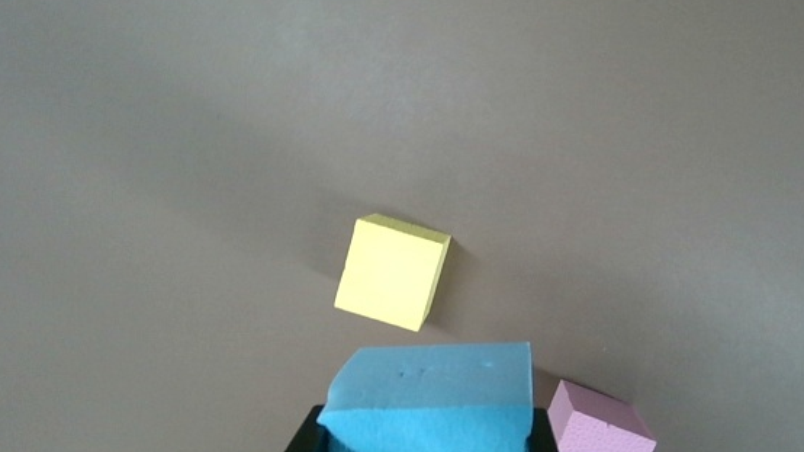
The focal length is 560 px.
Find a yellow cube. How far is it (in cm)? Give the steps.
Location: (394, 271)
Opposite edges: (346, 257), (438, 284)
Size in pixels = √((438 − 346)² + (284 − 257)²) = 96 px
Physical size ≈ 6.4 cm
Distance = focal length × physical size / size in pixels = 560 × 6.4 / 96 = 37.3 cm
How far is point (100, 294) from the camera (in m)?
0.455
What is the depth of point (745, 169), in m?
0.413
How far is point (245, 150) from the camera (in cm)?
43.5
